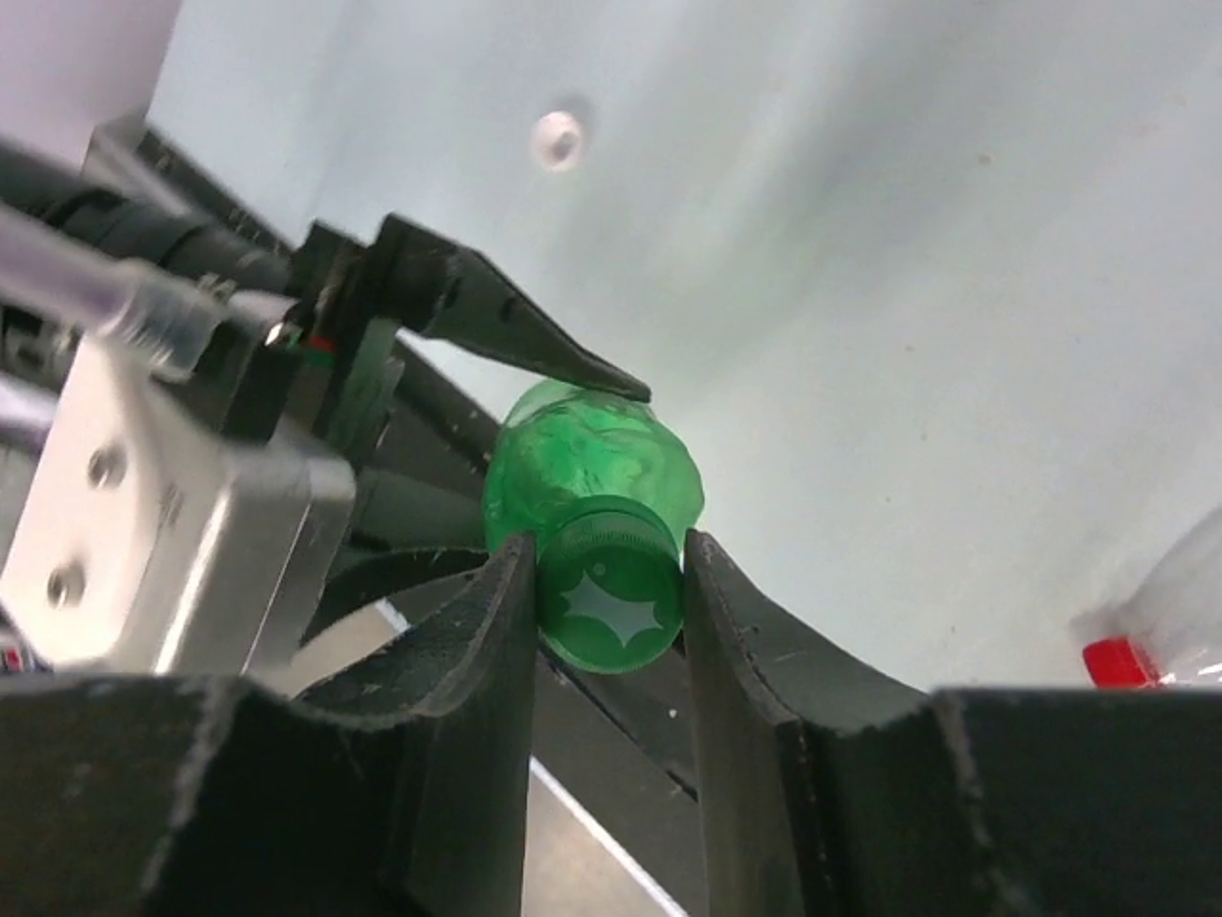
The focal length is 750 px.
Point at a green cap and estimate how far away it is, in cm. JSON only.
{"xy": [608, 562], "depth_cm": 13.8}
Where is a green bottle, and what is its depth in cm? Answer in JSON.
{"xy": [587, 472], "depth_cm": 18.2}
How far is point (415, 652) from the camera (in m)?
0.088
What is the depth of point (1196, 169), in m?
0.290
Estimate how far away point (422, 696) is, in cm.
7.3
